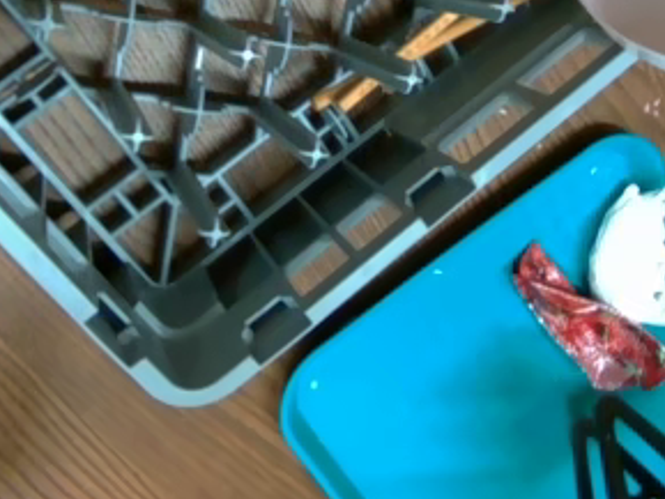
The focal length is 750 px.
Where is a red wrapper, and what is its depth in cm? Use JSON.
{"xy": [613, 348], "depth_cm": 50.5}
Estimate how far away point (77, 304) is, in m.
0.29
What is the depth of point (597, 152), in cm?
48.4
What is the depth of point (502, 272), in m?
0.49
